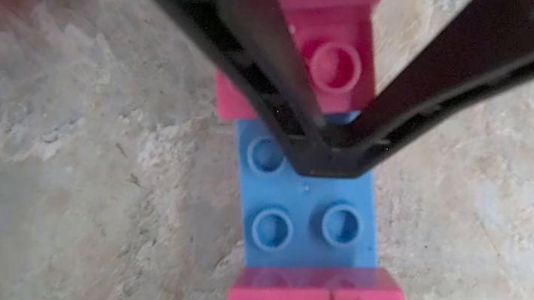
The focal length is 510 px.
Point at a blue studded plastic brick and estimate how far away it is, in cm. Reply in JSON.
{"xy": [307, 215], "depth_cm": 11.2}
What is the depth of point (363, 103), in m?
0.113
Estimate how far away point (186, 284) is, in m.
0.159
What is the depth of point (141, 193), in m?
0.161
